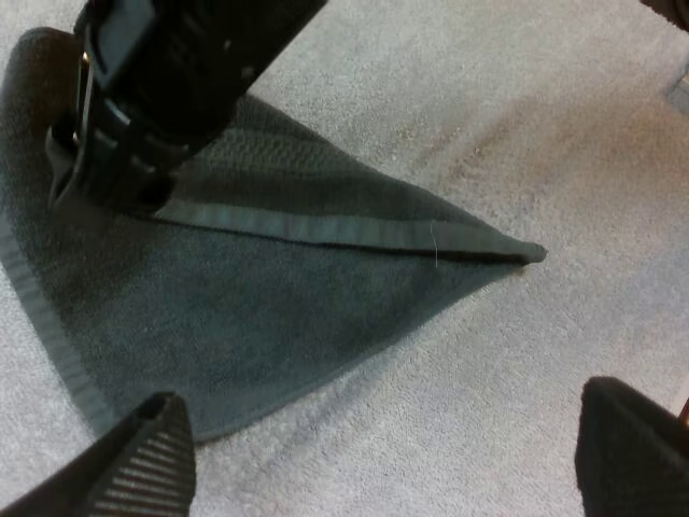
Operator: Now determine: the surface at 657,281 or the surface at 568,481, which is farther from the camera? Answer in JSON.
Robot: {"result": "surface at 657,281"}
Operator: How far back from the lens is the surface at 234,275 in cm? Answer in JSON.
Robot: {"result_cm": 37.8}
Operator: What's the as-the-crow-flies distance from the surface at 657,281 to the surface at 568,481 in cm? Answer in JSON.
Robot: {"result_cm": 15.5}
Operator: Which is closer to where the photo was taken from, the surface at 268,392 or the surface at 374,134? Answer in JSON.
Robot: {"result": "surface at 268,392"}
